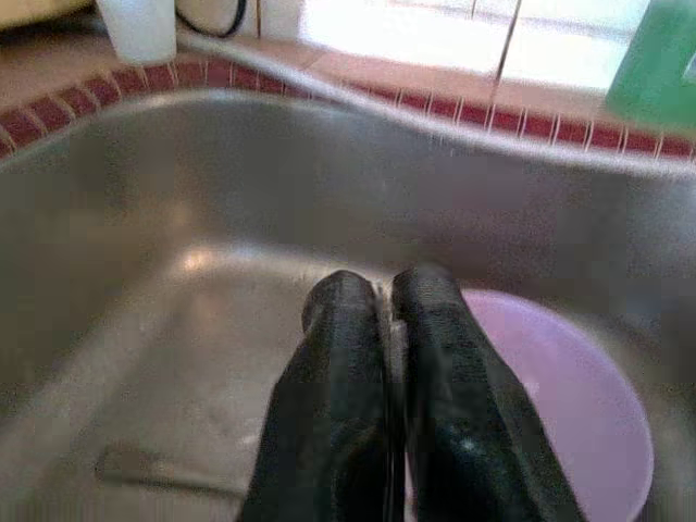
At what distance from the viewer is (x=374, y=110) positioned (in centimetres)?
23.9

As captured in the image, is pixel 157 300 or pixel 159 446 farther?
pixel 157 300

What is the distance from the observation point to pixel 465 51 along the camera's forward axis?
0.974 ft

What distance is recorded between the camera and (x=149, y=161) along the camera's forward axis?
259mm

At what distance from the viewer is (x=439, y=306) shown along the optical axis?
75 mm

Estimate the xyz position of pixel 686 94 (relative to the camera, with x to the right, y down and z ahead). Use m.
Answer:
(0.185, -0.088, 0.238)

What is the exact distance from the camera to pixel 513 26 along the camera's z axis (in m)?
0.28

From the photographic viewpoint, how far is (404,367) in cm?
7.0

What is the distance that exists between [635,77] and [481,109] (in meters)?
0.10

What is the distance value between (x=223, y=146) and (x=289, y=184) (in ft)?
0.15

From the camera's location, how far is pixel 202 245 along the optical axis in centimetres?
29.9

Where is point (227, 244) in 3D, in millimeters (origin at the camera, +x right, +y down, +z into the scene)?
(-82, -7, 303)

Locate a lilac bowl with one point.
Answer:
(564,401)

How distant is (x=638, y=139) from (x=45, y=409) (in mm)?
345

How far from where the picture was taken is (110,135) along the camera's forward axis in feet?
0.79

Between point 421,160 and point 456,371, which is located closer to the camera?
point 456,371

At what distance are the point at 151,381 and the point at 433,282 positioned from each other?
22.9 cm

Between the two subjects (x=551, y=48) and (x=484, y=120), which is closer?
(x=484, y=120)
